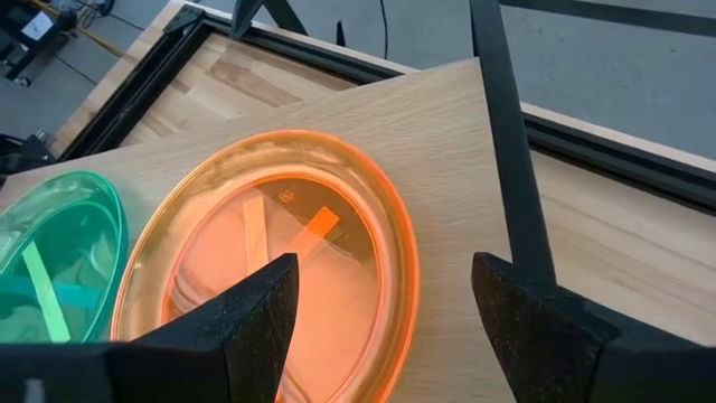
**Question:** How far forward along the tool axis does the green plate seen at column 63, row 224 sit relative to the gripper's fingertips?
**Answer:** Roughly 13.7 centimetres ahead of the tips.

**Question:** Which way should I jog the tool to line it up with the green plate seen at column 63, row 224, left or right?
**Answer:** I'd say left.

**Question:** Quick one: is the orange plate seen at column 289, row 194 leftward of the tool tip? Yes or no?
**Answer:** yes

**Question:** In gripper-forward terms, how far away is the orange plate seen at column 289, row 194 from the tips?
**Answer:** 8.9 centimetres along the approach axis.

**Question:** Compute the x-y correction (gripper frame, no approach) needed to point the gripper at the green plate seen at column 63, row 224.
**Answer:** You'd move 21.9 centimetres to the left and 4.8 centimetres down.

